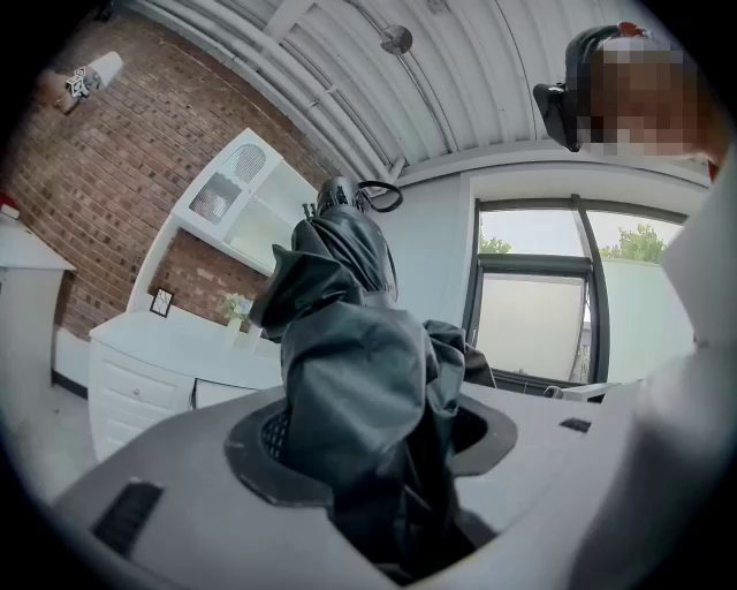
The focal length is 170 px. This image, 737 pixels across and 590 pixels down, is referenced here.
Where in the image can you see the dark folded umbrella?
[347, 346]

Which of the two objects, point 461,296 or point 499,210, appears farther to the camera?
point 499,210

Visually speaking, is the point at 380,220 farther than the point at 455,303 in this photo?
Yes

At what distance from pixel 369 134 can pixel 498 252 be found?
5.690ft

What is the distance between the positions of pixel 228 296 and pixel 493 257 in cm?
185.7

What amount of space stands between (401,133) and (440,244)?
1299 mm

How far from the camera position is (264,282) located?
120.8cm

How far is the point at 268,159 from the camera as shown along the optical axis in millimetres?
826

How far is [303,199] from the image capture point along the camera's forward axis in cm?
122.0

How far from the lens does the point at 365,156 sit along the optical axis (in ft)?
4.60

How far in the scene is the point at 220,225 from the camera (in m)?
0.70

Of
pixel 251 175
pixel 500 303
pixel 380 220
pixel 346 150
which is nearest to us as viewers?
pixel 251 175

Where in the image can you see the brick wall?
(105, 197)

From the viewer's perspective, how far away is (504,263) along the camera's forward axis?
3.743 ft

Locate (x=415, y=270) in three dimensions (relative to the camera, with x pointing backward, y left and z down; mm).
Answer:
(-1305, -342, -179)

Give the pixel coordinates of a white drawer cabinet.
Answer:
[138, 375]

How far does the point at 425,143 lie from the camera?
1417 millimetres

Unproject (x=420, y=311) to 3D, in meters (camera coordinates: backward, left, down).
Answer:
(-1.139, -0.338, 0.123)

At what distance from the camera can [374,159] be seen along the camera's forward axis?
1.38 m

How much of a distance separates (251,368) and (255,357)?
0.18m
